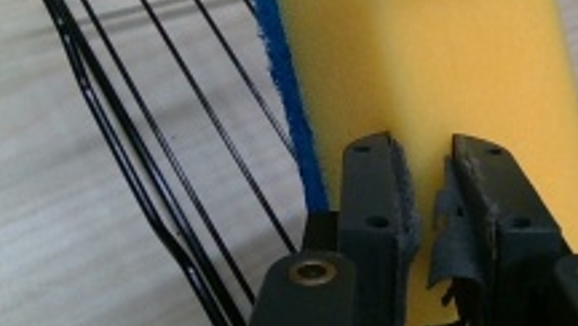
**the surface at (242,196) or the surface at (437,78) nearer to camera**
That's the surface at (437,78).

**Which is the far one, the surface at (177,28) or the surface at (563,305)?**
The surface at (177,28), it's more distant.

**Could you estimate how far the surface at (445,86) is from the camera?**
It's 10.6 centimeters away.

**Measured from the camera, is the surface at (183,108) farther than the surface at (210,303)?**
yes

**I need the actual distance from the surface at (183,108) to the surface at (210,303), not the on-screen one.**
About 8.0 centimeters apart.

**What's the length of the vector from the surface at (242,196) to the surface at (437,78)?**
My estimate is 12.9 centimeters.

